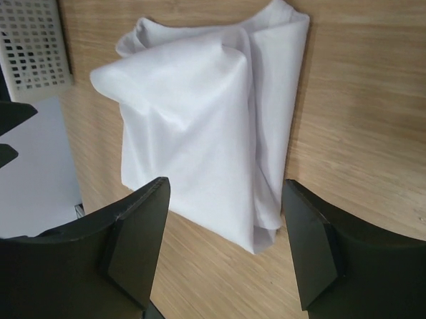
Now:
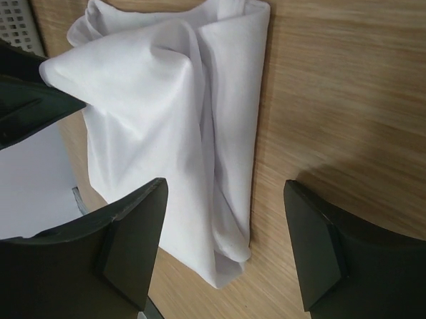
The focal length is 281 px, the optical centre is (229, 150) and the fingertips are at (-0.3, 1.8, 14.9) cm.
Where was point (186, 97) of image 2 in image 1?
[240, 87]
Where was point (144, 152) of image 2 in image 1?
[192, 138]
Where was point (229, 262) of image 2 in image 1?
[262, 234]
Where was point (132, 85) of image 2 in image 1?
[191, 79]
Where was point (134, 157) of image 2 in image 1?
[181, 144]
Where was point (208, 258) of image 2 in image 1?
[249, 223]
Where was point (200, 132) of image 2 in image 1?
[249, 116]
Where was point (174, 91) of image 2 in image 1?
[228, 82]
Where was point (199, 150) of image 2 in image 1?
[247, 130]
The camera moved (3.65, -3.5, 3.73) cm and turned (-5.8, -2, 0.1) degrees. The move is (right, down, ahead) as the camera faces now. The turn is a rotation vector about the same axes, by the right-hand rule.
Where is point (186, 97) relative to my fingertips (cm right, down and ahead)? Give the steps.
Match in image 1: (240, 87)
Lens distortion: small
Without the rotation = (240, 87) rotated by (5.8, 2, -0.1) degrees = (250, 56)
Shift in x = 250 - 186 = 64 px
Pixels from centre = 250 - 229 = 21 px
Depth = (focal length · move right - pixels from centre · move ahead) / shift = (281 · 3.65 - 21 · 3.73) / 64 = (1025.65 - 78.33) / 64 = 947.32 / 64 = 14.8 cm
Right of the camera = (x - centre x) · depth / focal length = (186 - 229) · 14.8 / 281 = -2.3 cm
Down from the camera = (y - centre y) · depth / focal length = (97 - 150) · 14.8 / 281 = -2.8 cm
From the fingertips = (right, down, depth) - fingertips = (-2.3, -2.8, 14.8) - (-0.3, 1.8, 14.9) = (-2.0, -4.6, -0.1) cm
Is that point where the fingertips would close? no
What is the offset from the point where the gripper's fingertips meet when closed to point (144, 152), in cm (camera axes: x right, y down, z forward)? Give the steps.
Match in image 1: (192, 138)
Lens distortion: small
Without the rotation = (192, 138) rotated by (5.8, 2, -0.1) degrees = (202, 109)
Shift in x = 202 - 144 = 58 px
Pixels from centre = 202 - 229 = -27 px
Depth = (focal length · move right - pixels from centre · move ahead) / shift = (281 · 3.65 - (-27) · 3.73) / 58 = (1025.65 - (-100.71)) / 58 = 1126.36 / 58 = 19.4 cm
Right of the camera = (x - centre x) · depth / focal length = (144 - 229) · 19.4 / 281 = -5.9 cm
Down from the camera = (y - centre y) · depth / focal length = (152 - 150) · 19.4 / 281 = 0.1 cm
From the fingertips = (right, down, depth) - fingertips = (-5.9, 0.1, 19.4) - (-0.3, 1.8, 14.9) = (-5.6, -1.7, 4.5) cm
Is that point where the fingertips would close? no
